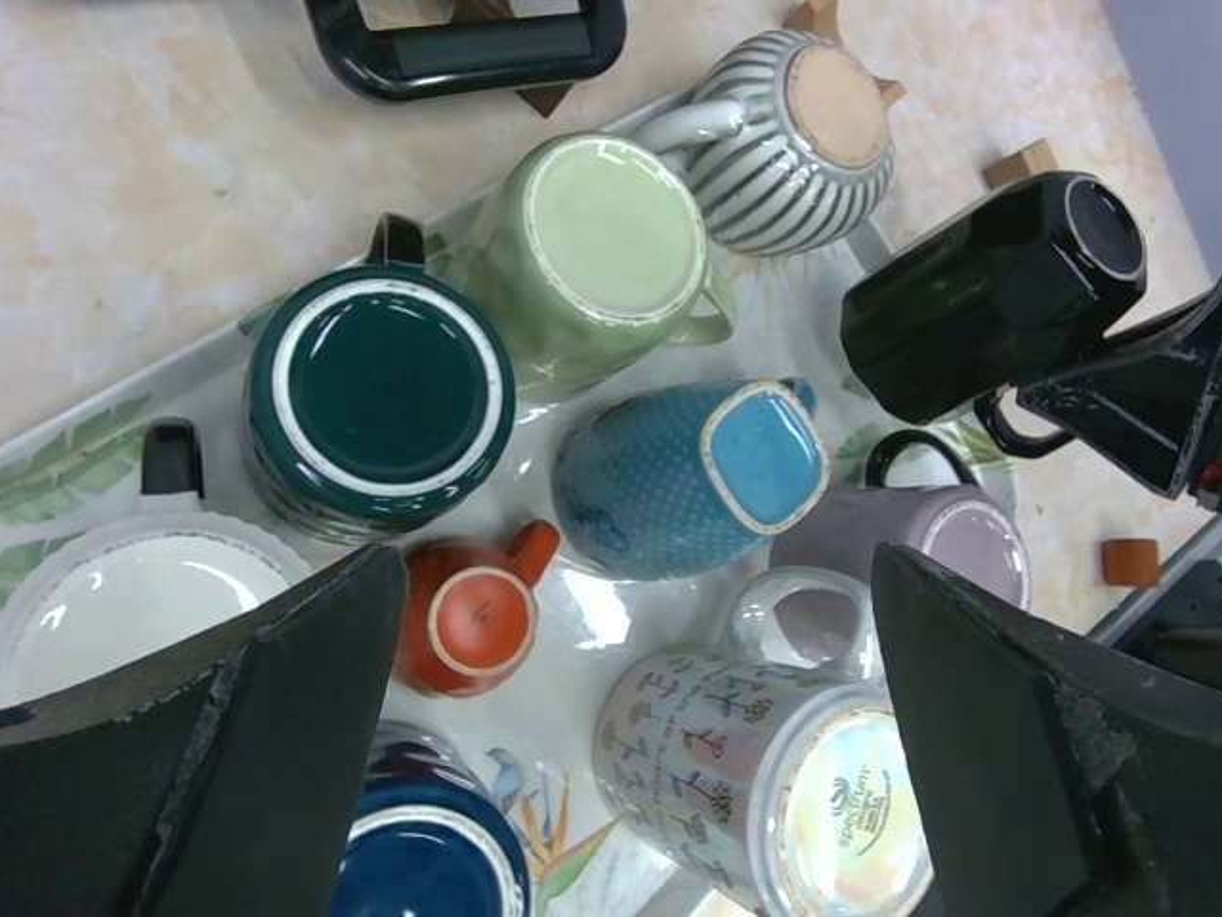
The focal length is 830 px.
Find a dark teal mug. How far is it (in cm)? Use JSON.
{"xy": [380, 377], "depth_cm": 25.5}
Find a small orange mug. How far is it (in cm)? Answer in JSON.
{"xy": [470, 581], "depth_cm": 28.7}
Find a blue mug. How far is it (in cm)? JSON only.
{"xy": [690, 469], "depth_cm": 28.6}
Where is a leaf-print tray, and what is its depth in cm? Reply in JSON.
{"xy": [50, 486], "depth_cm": 28.4}
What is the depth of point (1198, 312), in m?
0.285
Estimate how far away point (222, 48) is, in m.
0.334
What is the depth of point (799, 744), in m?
0.263
